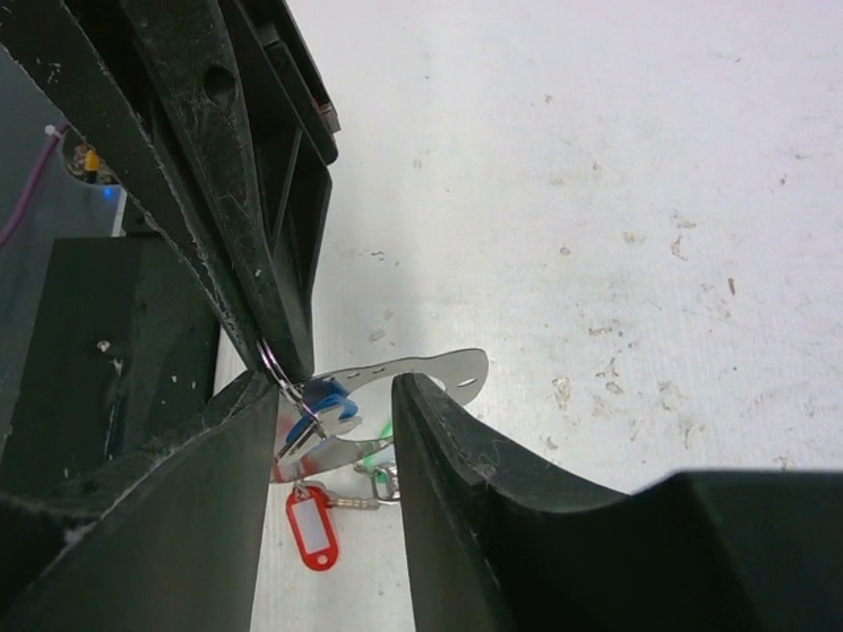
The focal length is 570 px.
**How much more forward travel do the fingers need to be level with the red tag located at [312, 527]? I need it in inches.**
About 1.6 inches, forward only.

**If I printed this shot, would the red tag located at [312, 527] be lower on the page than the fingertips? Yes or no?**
Yes.

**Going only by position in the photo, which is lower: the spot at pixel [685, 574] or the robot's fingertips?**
The spot at pixel [685, 574] is lower in the photo.

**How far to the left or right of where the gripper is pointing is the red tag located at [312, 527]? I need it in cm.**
1.5 centimeters to the left, approximately.

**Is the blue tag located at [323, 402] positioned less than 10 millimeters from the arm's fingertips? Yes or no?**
no

